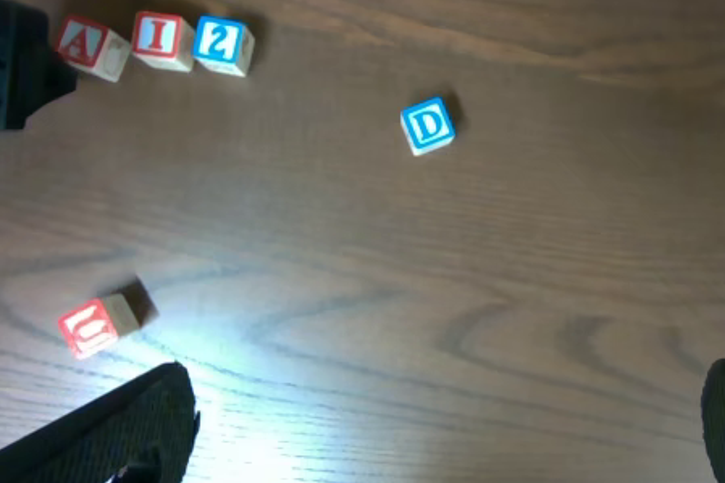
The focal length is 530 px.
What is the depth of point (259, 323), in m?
0.377
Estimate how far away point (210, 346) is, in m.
0.374
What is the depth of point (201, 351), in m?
0.373
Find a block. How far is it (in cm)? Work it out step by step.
Position in the image: (225, 42)
Endpoints: (218, 72), (229, 20)
Size in pixels = √((229 − 218)² + (72 − 20)²) = 53 px
Physical size ≈ 3.6 cm
Depth = focal length × physical size / size in pixels = 530 × 3.6 / 53 = 36.0 cm
